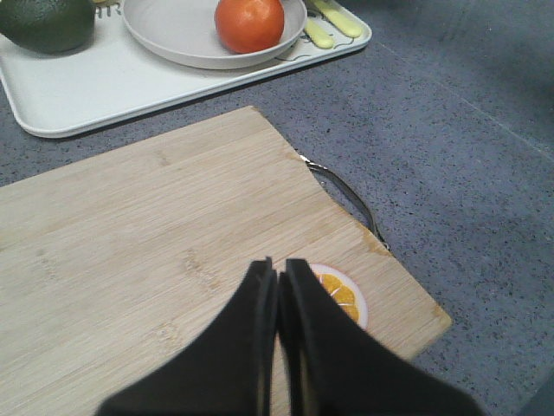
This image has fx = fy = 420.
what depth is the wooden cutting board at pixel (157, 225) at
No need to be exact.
The camera sees the wooden cutting board at pixel (157, 225) at a depth of 11 in.
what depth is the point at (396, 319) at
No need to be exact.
The camera sees the point at (396, 319) at a depth of 10 in.
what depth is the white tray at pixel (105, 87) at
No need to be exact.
The camera sees the white tray at pixel (105, 87) at a depth of 16 in.
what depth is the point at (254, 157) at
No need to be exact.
The camera sees the point at (254, 157) at a depth of 13 in.
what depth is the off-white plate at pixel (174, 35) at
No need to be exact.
The camera sees the off-white plate at pixel (174, 35) at a depth of 18 in.
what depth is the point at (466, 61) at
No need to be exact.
The camera sees the point at (466, 61) at a depth of 19 in.
